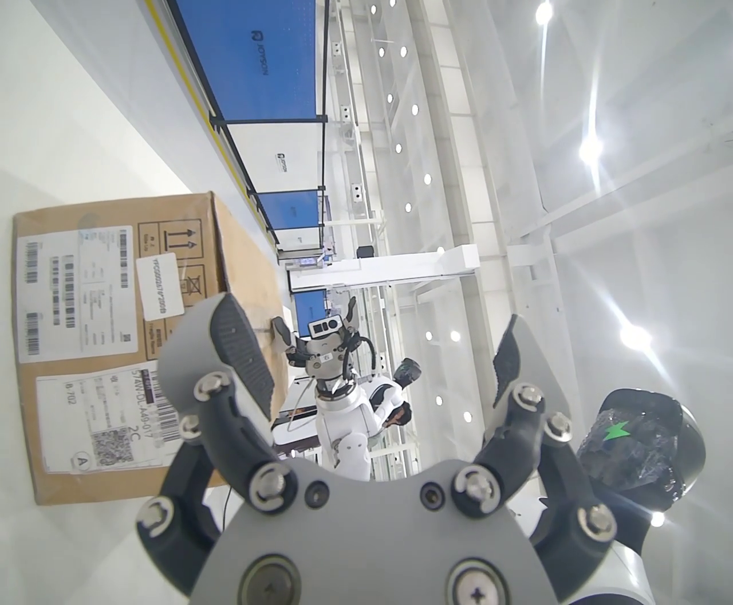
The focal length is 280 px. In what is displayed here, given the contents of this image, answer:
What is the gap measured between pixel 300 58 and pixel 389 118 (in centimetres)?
653.6

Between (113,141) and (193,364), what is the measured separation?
1.451 ft

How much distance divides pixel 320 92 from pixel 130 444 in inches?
122.35

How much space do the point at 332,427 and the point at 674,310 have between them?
17.338 ft

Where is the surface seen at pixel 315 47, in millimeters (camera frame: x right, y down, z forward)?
(-469, -2009, 2056)

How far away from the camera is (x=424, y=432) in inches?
279.06

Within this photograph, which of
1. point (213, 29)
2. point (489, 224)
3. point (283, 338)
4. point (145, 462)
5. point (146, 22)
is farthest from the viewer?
point (489, 224)

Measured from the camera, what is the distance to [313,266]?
6.813 m

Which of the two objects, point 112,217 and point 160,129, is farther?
point 160,129

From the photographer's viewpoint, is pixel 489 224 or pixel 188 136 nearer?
pixel 188 136

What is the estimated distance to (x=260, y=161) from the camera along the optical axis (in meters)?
3.305

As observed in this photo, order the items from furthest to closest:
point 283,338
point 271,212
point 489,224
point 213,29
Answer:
point 489,224
point 271,212
point 213,29
point 283,338

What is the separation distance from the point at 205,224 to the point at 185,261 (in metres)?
0.034

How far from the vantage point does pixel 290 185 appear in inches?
153.85

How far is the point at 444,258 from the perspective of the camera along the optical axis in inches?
286.22

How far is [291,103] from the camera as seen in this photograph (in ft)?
8.360

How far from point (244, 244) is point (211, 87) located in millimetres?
2956

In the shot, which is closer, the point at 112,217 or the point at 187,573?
the point at 187,573

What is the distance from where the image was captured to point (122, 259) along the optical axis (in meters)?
0.202

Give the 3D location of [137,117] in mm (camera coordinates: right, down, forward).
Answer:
(-1297, -1006, 1387)

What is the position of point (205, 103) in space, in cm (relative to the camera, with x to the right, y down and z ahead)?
(-156.7, -184.2, 241.3)

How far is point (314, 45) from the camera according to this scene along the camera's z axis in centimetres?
203.1

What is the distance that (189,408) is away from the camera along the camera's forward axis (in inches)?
2.66
